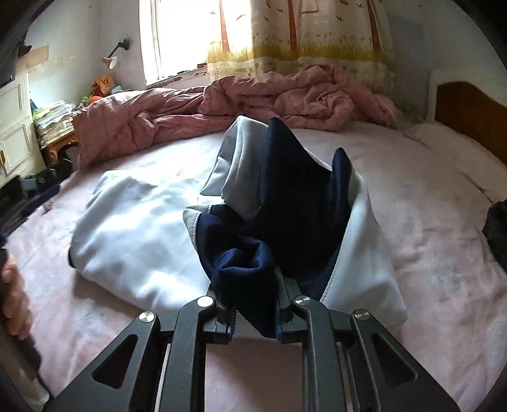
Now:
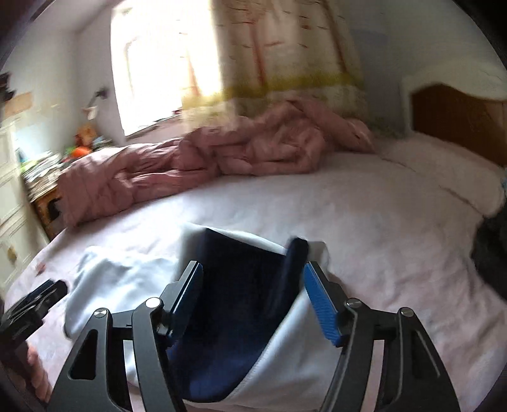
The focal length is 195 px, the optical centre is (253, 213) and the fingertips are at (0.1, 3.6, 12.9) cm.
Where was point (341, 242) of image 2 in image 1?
[372, 189]
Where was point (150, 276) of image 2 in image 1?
[179, 193]
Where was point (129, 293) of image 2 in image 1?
[154, 209]
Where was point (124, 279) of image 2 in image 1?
[148, 197]
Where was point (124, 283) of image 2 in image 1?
[148, 200]
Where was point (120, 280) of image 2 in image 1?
[144, 198]
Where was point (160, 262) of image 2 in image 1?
[190, 182]
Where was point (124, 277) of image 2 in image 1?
[148, 195]
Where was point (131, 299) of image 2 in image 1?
[156, 215]
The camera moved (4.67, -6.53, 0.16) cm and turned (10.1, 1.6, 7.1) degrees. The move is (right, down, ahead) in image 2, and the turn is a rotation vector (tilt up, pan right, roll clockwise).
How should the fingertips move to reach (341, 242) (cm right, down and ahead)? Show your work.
In image 1: (372, 189)
Lens distortion: too large to triangulate
Depth ≈ 30.9 cm
Right of the camera ≈ 15.2 cm
Down from the camera ≈ 5.0 cm
Offset = (right, down, depth) − fingertips = (15.2, 5.0, 30.9) − (0.1, 3.6, 12.9) = (15.1, 1.4, 18.0) cm
Is that point where the fingertips would close? no
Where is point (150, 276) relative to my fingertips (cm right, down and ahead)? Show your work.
In image 1: (179, 193)
Lens distortion: too large to triangulate
Depth ≈ 26.4 cm
Right of the camera ≈ -16.2 cm
Down from the camera ≈ 9.9 cm
Offset = (right, down, depth) − fingertips = (-16.2, 9.9, 26.4) − (0.1, 3.6, 12.9) = (-16.3, 6.3, 13.5) cm
Is that point where the fingertips would close? no
